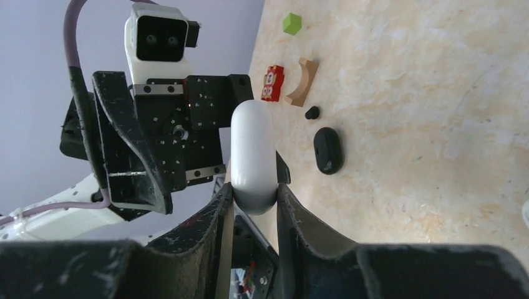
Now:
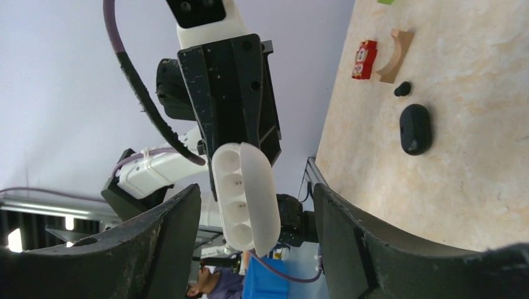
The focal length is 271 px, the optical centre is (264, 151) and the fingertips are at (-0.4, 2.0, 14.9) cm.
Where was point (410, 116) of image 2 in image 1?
[323, 138]
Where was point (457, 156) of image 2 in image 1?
[366, 174]
